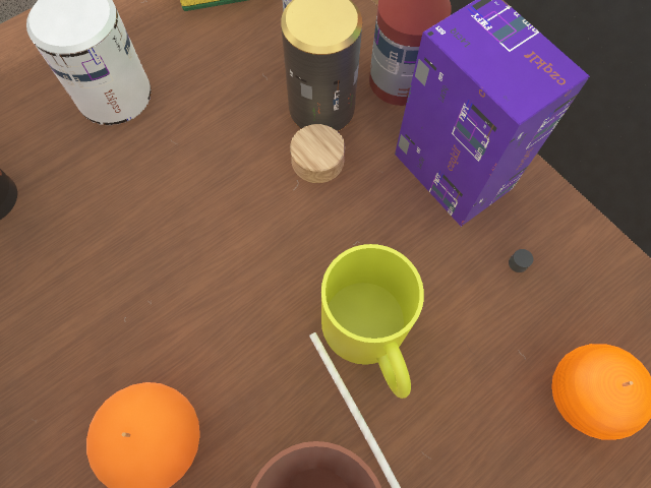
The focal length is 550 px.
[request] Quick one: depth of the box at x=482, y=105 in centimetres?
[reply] 37.6 centimetres.
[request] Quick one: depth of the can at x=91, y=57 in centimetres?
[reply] 45.8 centimetres.
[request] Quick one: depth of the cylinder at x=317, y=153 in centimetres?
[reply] 50.7 centimetres.
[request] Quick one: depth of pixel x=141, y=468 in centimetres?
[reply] 36.7 centimetres.
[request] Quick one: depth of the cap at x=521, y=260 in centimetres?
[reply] 47.9 centimetres.
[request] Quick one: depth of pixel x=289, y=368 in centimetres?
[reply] 45.8 centimetres.
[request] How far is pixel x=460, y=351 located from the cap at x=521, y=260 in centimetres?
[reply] 9.6 centimetres.
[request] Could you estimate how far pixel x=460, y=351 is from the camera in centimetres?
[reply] 46.4 centimetres.
